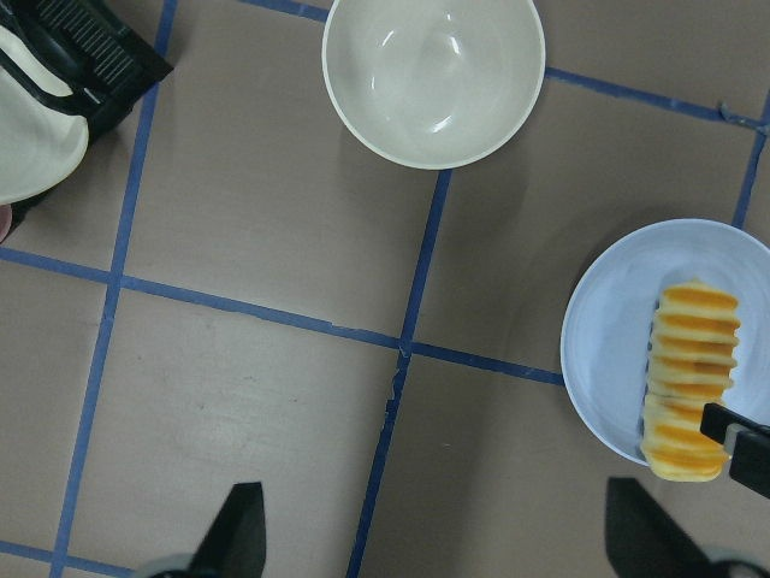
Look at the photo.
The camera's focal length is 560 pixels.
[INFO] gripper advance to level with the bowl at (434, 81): 0.30 m
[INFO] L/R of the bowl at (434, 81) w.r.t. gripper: Right
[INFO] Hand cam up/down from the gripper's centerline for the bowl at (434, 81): Up
